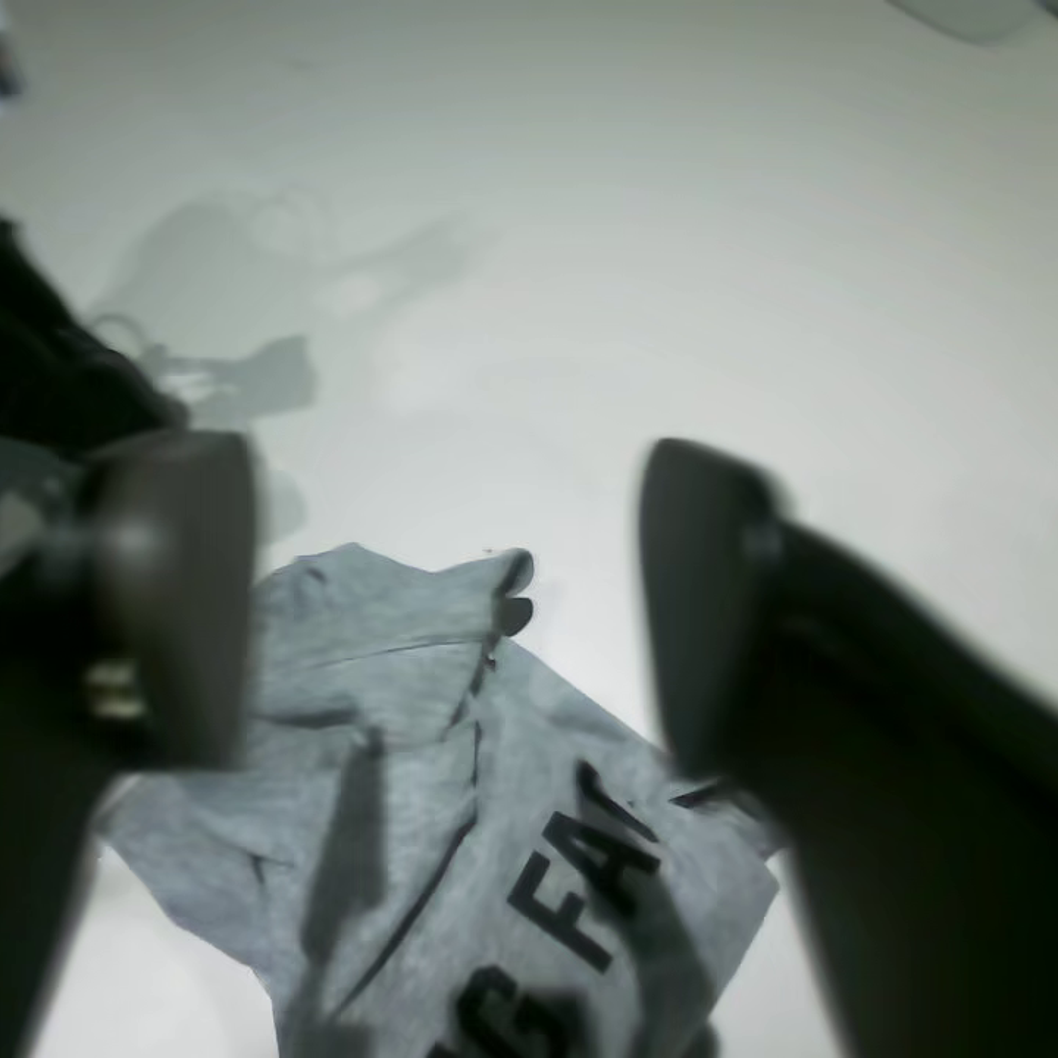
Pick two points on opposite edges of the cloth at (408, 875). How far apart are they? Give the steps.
Physical size ~ 16.5 cm
Edges: (270, 996), (600, 708)
Size in the image = sqrt((600 - 270)**2 + (996 - 708)**2) = 438 px
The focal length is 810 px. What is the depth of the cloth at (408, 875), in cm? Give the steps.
Distance = focal length * physical size / size in the image = 810 * 16.5 / 438 = 30.5 cm
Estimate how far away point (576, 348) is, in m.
0.408
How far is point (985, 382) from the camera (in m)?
0.381
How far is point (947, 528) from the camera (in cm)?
35.4
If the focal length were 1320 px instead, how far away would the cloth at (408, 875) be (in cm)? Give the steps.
Distance = focal length * physical size / size in the image = 1320 * 16.5 / 438 = 49.7 cm
